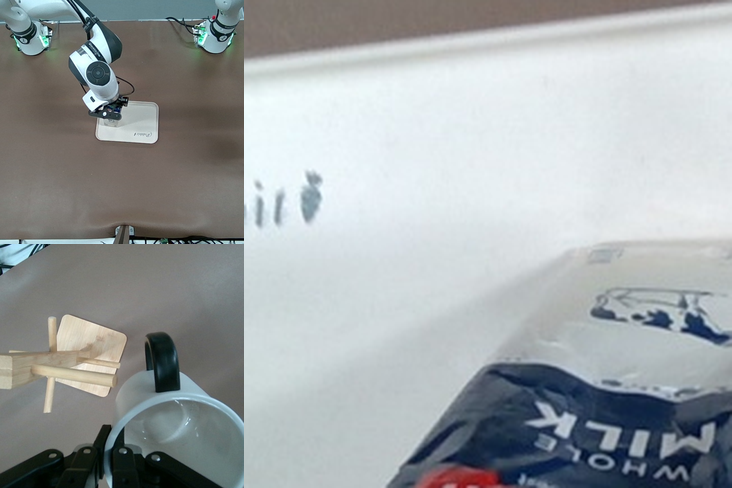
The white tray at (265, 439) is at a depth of 334 millimeters.
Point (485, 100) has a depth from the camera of 293 millimeters.
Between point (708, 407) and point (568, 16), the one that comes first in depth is point (708, 407).
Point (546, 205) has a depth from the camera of 294 millimeters.
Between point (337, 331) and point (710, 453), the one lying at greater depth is point (337, 331).
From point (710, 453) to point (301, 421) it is 221 millimeters.
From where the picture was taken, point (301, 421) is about 329 millimeters away.
